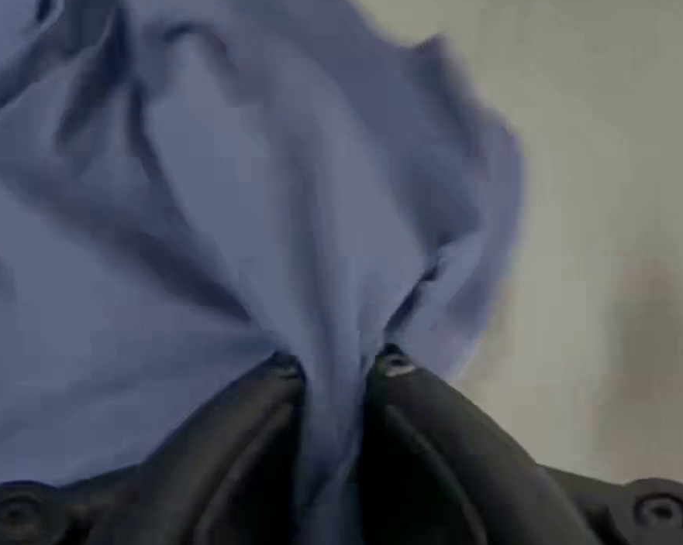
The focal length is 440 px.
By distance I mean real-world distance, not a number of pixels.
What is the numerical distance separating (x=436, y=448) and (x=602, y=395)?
0.660 feet

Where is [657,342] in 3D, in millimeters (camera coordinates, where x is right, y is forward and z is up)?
(199, 238, -57)

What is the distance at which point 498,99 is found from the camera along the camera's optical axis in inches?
9.60

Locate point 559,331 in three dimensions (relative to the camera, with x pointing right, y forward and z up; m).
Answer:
(0.116, 0.222, -0.037)

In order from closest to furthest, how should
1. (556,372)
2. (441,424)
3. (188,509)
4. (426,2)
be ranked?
(188,509) → (441,424) → (556,372) → (426,2)

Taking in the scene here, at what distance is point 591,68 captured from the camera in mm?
276

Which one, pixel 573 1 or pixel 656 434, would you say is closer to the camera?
pixel 656 434

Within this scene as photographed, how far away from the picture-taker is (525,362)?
0.214 meters

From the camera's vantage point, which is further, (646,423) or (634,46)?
(634,46)

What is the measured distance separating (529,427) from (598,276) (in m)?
0.098

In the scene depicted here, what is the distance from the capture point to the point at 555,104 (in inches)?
10.08

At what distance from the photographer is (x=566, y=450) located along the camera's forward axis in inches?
8.27

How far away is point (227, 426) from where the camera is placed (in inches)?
3.12

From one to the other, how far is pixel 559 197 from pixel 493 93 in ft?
0.248

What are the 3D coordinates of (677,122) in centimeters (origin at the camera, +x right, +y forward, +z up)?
(29.2, 29.3, 10.9)

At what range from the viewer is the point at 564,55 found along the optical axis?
0.889ft

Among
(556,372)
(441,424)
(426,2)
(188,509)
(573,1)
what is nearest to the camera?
(188,509)

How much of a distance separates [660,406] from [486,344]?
14.2cm

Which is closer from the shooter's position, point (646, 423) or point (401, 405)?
point (401, 405)

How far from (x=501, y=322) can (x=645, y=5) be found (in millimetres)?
397

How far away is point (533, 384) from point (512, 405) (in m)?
0.017

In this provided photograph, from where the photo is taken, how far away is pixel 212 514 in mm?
61

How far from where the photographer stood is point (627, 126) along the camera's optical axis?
27.2cm
